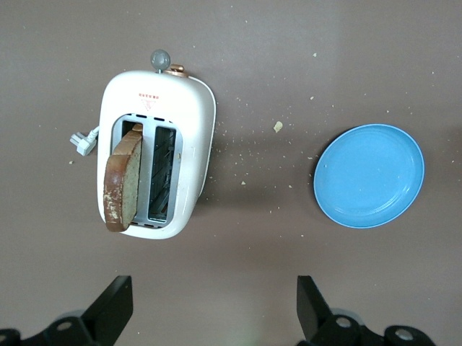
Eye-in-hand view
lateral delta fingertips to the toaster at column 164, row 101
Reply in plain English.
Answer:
7.1 cm left to line up with the toaster.
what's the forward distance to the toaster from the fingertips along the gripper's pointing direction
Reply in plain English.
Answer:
Around 17.7 cm forward.
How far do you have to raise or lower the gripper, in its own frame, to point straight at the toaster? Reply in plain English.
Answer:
Around 13.5 cm up, I think.
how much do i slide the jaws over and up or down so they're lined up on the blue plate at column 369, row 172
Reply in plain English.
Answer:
26.4 cm right and 3.7 cm up to line up with the blue plate.
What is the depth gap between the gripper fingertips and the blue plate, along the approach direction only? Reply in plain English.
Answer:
I'd say 35.9 cm.
